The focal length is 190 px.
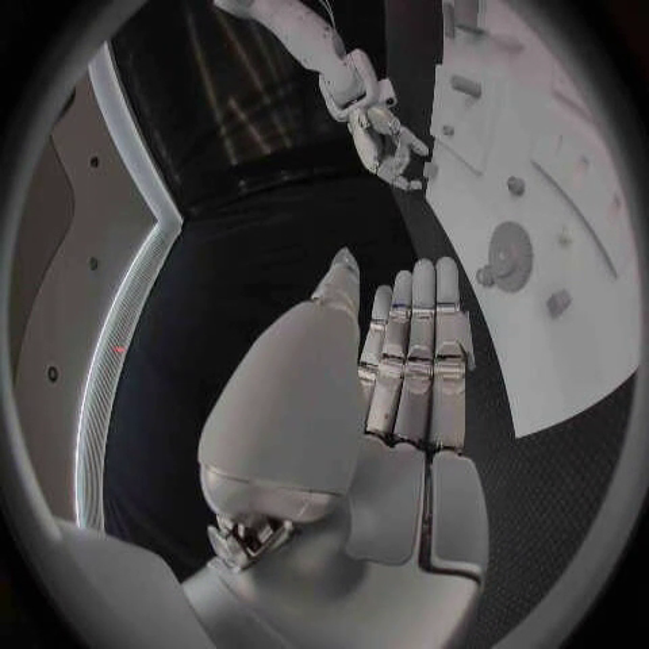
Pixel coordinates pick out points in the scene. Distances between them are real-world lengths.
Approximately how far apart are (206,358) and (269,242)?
1.937 ft

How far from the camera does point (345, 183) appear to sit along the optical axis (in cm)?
114.4

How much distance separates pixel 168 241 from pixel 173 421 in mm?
1087

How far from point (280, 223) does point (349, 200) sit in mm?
438

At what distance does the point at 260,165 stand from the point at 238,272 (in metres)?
0.760

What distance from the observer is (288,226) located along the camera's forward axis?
995 millimetres

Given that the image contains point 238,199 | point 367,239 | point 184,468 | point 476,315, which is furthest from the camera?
point 238,199

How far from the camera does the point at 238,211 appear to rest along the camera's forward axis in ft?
3.842

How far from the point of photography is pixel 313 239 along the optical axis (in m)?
0.909

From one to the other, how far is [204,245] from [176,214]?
42.2 cm

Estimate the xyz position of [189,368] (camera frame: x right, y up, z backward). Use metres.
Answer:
(-0.623, -0.159, -0.689)

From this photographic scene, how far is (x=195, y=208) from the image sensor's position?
1186 millimetres

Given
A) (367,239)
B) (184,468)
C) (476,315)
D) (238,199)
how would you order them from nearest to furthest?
(476,315)
(184,468)
(367,239)
(238,199)

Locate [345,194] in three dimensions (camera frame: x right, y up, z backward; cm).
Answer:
(12.1, 68.1, -107.6)

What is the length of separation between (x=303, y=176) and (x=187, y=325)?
115.1cm

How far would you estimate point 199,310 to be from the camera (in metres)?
0.823

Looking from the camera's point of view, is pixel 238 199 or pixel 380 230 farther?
pixel 238 199

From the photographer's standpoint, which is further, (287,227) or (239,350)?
(287,227)

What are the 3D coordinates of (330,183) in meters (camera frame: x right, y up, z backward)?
(0.026, 0.810, -1.164)

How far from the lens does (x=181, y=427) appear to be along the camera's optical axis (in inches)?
22.65

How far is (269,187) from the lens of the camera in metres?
1.226

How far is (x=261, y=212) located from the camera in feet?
3.639

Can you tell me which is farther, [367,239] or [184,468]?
[367,239]
